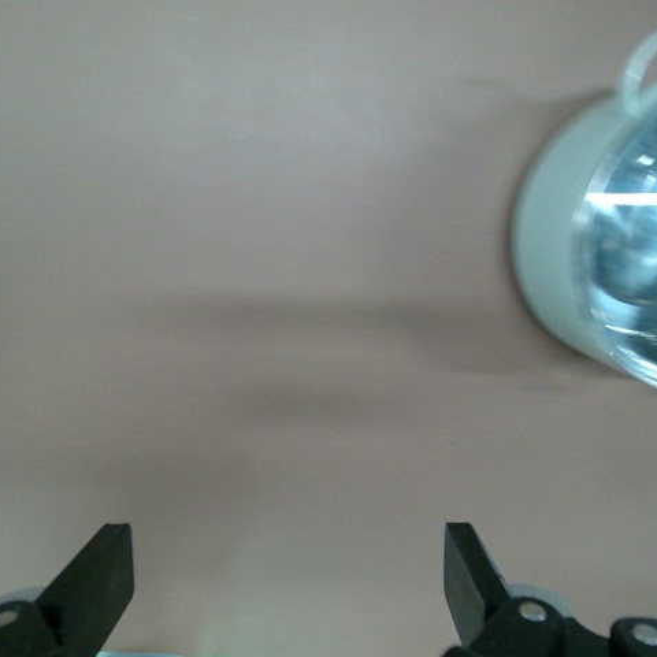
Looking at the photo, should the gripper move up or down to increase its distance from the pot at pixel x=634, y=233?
Down.

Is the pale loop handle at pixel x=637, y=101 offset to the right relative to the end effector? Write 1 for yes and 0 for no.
1

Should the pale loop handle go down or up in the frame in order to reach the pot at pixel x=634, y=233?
Down.

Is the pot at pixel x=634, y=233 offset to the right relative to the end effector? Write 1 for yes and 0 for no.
1

